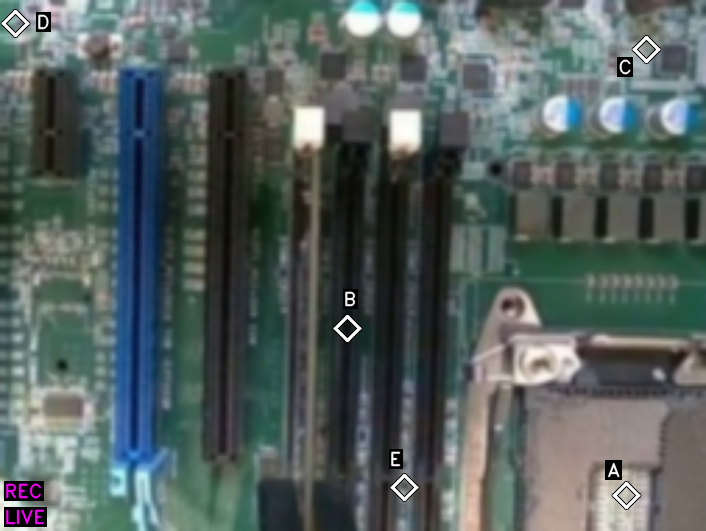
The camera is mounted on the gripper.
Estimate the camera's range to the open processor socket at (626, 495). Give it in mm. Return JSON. {"answer_mm": 198}
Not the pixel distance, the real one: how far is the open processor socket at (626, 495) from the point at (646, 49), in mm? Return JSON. {"answer_mm": 105}
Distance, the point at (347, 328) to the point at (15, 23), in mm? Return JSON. {"answer_mm": 107}
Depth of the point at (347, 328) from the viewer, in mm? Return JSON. {"answer_mm": 188}
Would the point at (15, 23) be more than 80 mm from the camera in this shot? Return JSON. {"answer": true}
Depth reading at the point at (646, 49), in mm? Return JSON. {"answer_mm": 195}
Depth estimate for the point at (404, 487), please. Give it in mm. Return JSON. {"answer_mm": 192}
